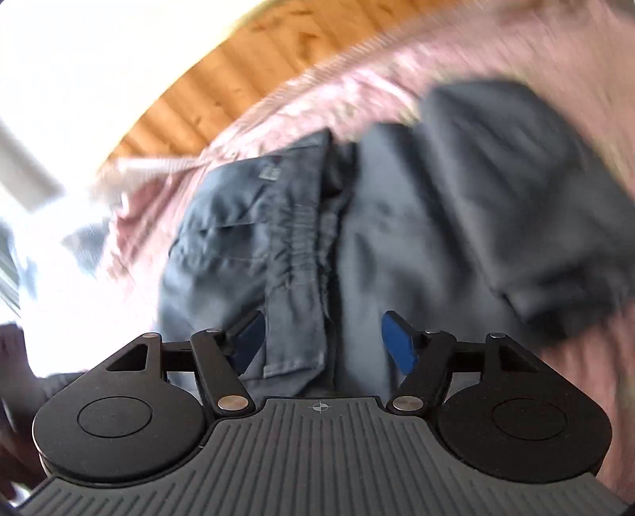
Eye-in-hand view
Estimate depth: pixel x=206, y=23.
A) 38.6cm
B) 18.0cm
A
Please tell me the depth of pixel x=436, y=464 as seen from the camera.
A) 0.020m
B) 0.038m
B
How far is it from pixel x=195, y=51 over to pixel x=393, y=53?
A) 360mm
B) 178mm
A
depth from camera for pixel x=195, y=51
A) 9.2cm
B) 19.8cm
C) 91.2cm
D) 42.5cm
D
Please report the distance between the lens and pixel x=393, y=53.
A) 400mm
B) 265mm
A
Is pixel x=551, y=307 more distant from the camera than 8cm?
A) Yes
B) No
A
